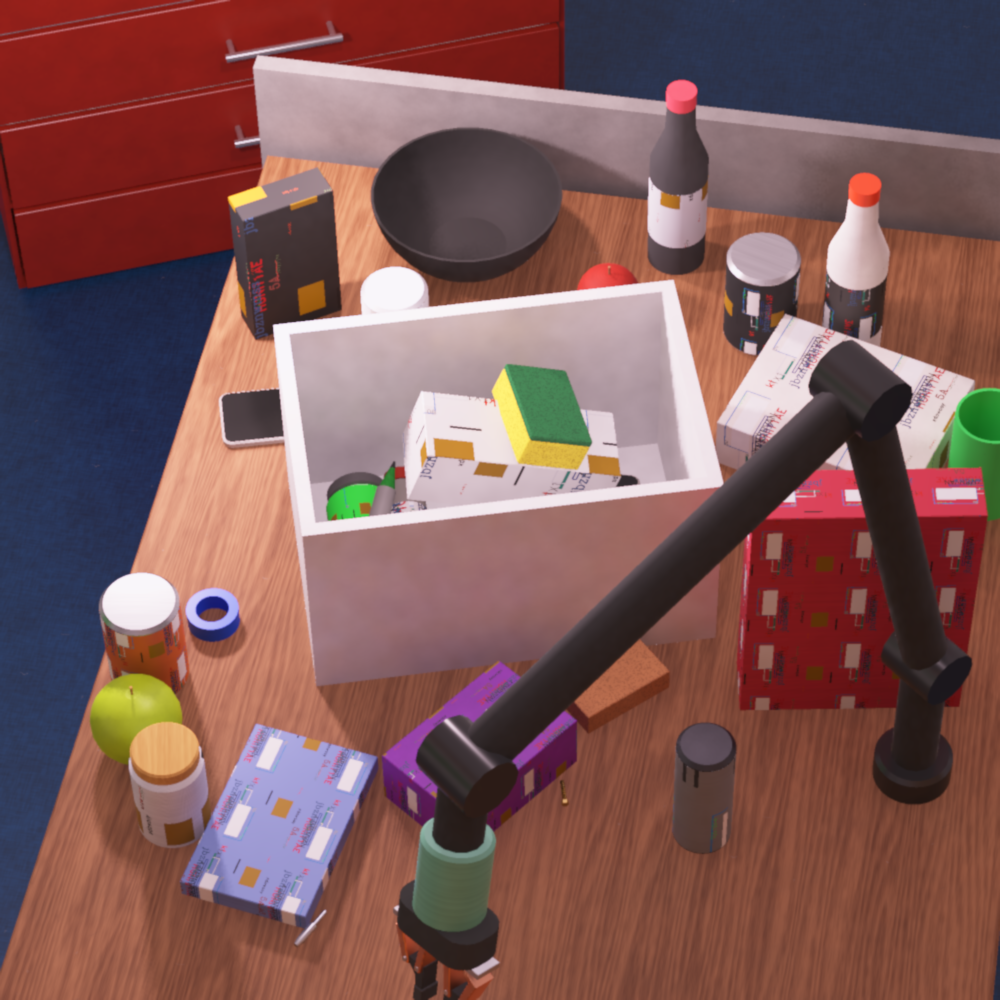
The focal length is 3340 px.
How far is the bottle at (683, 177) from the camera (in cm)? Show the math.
Physical span ≈ 5.9 cm
Endpoints: (649, 176), (707, 178)
Span in the image = sqrt((707 - 649)^2 + (178 - 176)^2) = 58 px
Depth = focal length * physical span / span in the image = 3340 * 5.9 / 58 = 339.8 cm
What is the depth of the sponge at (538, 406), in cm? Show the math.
Physical span ≈ 10.5 cm
Endpoints: (524, 366), (560, 467)
Span in the image = sqrt((560 - 524)^2 + (467 - 366)^2) = 107 px
Depth = focal length * physical span / span in the image = 3340 * 10.5 / 107 = 327.8 cm
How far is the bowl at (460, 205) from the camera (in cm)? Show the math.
Physical span ≈ 19.6 cm
Endpoints: (371, 205), (560, 205)
Span in the image = 560 - 371 = 189 px
Depth = focal length * physical span / span in the image = 3340 * 19.6 / 189 = 346.4 cm
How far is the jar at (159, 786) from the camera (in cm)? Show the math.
Physical span ≈ 6.5 cm
Endpoints: (133, 791), (206, 779)
Span in the image = sqrt((206 - 133)^2 + (791 - 779)^2) = 74 px
Depth = focal length * physical span / span in the image = 3340 * 6.5 / 74 = 293.4 cm
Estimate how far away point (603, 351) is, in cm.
320.6
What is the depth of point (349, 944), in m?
2.95
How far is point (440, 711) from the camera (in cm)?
303.2
